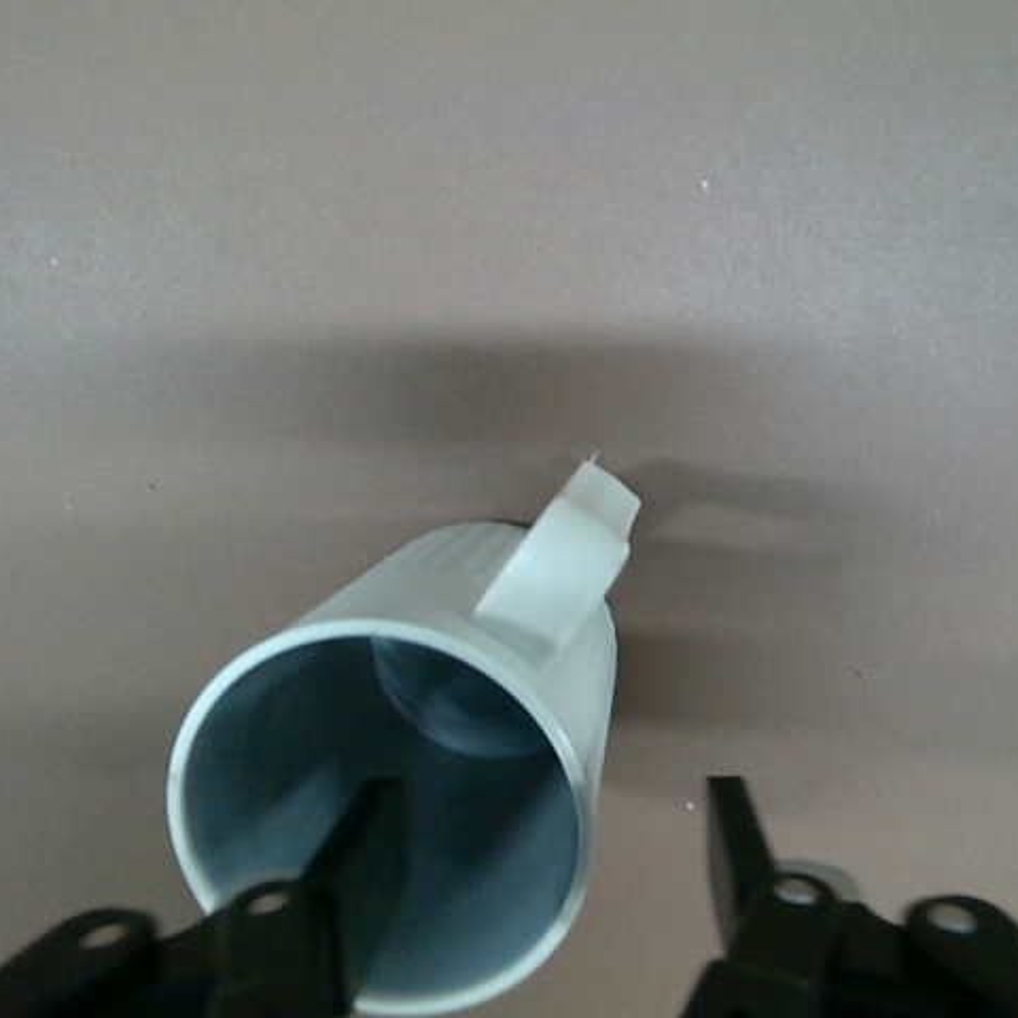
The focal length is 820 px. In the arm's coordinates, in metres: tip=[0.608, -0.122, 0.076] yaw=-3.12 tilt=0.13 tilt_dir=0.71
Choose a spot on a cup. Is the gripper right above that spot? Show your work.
Cup: pixel (457, 700)
Going straight down, the gripper lands at: (600, 654)
Error right in the picture ≈ -0.042 m
Error up in the picture ≈ -0.013 m
Picture right, in the arm's axes = (cos(yaw), sin(yaw)) = (cos(-3.12), sin(-3.12)) = (-1.000, -0.022)
Picture up, in the arm's axes = (-sin(yaw), cos(yaw)) = (0.022, -1.000)
Move = error right · picture right + error up · picture up = -0.042 · (-1.000, -0.022) + (-0.013) · (0.022, -1.000) = (0.042, 0.014) m
Target = tip + move = (0.608, -0.122) + (0.042, 0.014) = (0.650, -0.108) m
Distance to move = √(0.042² + 0.014²) = 0.044 m
Lined up (within 0.02 m)? 0.044 ≥ 0.02, so no
